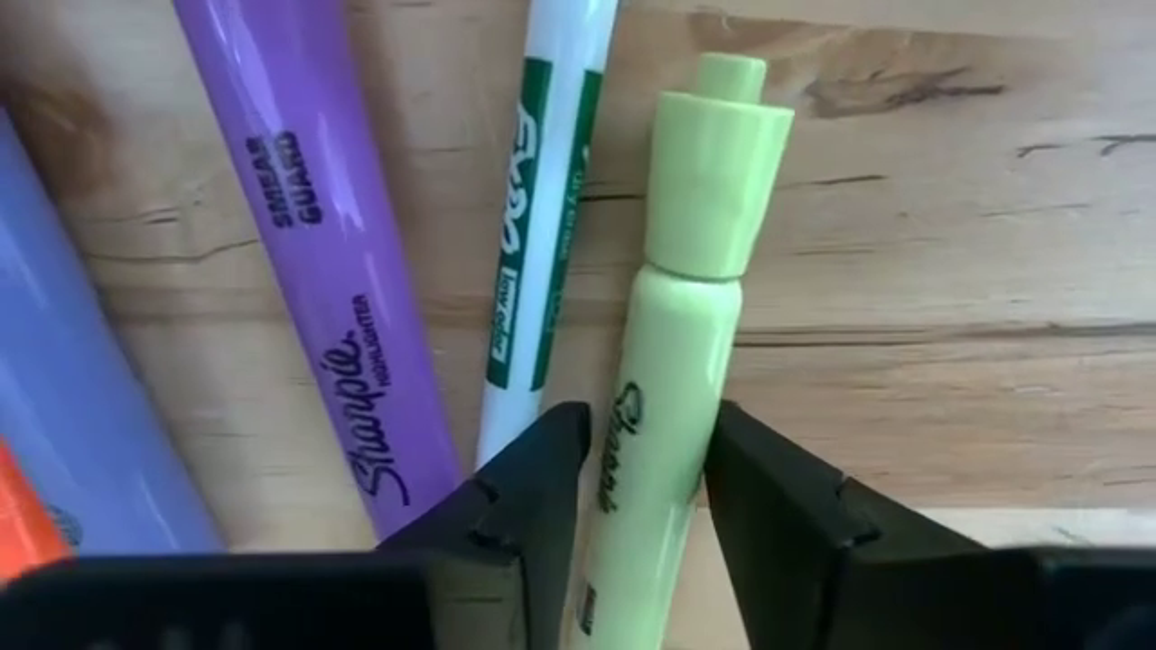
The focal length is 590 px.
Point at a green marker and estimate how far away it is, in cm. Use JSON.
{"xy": [719, 134], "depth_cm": 7.6}
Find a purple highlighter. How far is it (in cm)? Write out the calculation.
Pixel: (271, 44)
Opposite edges: (275, 270), (394, 226)
Span in pixels = √((394 - 275)² + (270 - 226)²) = 127 px
Actual span ≈ 1.7 cm
Depth = focal length · actual span / span in pixels = 590 · 1.7 / 127 = 7.9 cm
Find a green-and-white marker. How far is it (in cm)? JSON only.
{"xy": [535, 235], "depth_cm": 8.3}
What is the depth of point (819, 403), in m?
0.107
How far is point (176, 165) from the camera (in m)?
0.096
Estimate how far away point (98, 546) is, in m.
0.099
